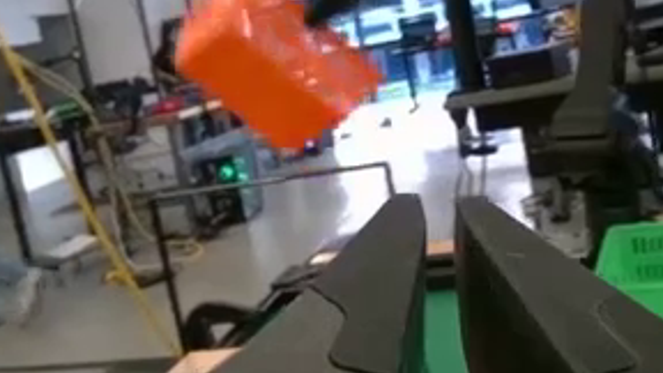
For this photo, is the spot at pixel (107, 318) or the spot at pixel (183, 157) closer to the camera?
the spot at pixel (107, 318)
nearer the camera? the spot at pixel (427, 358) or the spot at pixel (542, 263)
the spot at pixel (542, 263)
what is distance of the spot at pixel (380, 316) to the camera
72 millimeters
